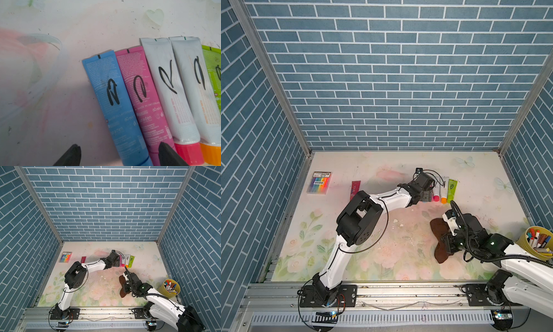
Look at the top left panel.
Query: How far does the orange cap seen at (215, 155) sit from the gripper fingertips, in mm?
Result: The distance from the fingertips to the orange cap seen at (215, 155) is 110 millimetres.
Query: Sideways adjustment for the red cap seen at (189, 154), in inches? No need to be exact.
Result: The lateral move that lines the hand up with the red cap seen at (189, 154) is 3 inches right.
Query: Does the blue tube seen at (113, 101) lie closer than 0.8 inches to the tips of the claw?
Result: No.
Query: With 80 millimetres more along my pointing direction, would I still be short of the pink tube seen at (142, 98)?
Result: No.
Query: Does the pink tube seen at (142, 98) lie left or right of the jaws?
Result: Relative to the end effector, the pink tube seen at (142, 98) falls on the right.
